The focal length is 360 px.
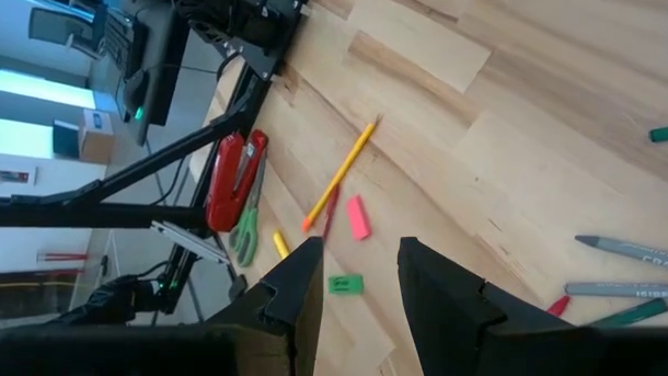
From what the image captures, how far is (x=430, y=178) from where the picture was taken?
13.50 inches

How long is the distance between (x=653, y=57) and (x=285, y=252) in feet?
1.37

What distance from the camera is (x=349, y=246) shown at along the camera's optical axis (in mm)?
413

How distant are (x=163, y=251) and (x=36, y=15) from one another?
2649 mm

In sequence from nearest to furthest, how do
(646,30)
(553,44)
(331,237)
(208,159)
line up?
1. (646,30)
2. (553,44)
3. (331,237)
4. (208,159)

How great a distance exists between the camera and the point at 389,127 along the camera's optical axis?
15.19 inches

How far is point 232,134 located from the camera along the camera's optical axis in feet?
1.92

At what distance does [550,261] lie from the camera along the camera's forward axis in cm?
26.3

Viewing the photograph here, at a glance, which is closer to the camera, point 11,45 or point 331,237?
point 331,237

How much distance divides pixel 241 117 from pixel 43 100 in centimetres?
563.4

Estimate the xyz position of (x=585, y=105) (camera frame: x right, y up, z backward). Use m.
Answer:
(0.181, 0.059, -0.256)

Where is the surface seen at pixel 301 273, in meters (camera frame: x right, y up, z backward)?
(-0.007, -0.019, -0.079)

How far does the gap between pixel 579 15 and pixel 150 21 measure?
93.7 cm

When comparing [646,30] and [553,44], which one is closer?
[646,30]

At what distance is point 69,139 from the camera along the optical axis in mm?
4805

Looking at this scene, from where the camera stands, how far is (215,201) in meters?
0.57

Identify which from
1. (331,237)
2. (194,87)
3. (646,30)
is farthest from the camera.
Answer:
(194,87)

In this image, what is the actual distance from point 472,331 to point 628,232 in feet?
0.78

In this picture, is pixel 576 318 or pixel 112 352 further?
pixel 576 318

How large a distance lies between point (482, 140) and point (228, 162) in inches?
14.93

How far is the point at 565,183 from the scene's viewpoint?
10.25 inches

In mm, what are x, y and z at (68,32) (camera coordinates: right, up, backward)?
(-2691, 1577, -3542)

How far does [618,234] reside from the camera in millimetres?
235
